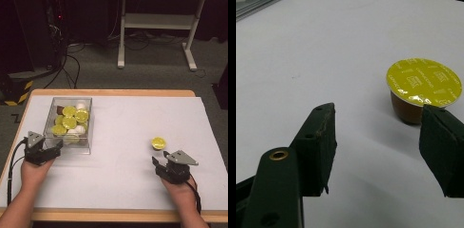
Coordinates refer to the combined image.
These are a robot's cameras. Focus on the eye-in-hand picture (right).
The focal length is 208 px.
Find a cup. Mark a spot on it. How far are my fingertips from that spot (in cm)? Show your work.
Where the fingertips would meet: at (377, 125), depth ≈ 11.2 cm
Cup: at (423, 87), depth ≈ 14.0 cm
Ahead = object depth - fingertip depth = 14.0 - 11.2 = 2.8 cm
Right of the fingertips ≈ 3.3 cm
Down from the fingertips ≈ -2.4 cm
Total distance = √(ahead² + right² + down²) = √(2.8² + 3.3² + (-2.4)²) = 4.9 cm
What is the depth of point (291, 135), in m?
0.159
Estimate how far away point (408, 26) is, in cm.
27.7
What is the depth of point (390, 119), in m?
0.172
